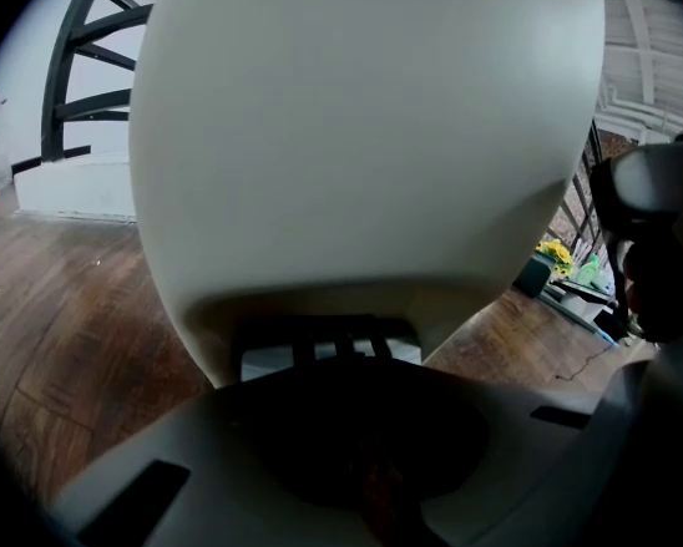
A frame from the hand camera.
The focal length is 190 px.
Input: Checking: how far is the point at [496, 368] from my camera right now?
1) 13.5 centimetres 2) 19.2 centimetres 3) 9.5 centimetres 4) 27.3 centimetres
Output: 2) 19.2 centimetres
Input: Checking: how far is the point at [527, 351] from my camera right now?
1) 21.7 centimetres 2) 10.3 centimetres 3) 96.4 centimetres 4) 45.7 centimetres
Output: 1) 21.7 centimetres
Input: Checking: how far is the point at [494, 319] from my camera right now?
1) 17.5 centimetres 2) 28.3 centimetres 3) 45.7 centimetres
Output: 2) 28.3 centimetres
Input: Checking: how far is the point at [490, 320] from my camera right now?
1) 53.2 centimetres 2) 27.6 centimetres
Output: 2) 27.6 centimetres
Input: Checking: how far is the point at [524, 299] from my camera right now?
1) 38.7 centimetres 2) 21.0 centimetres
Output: 1) 38.7 centimetres
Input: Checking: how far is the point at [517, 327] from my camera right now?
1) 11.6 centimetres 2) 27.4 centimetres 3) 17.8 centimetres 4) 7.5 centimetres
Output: 2) 27.4 centimetres
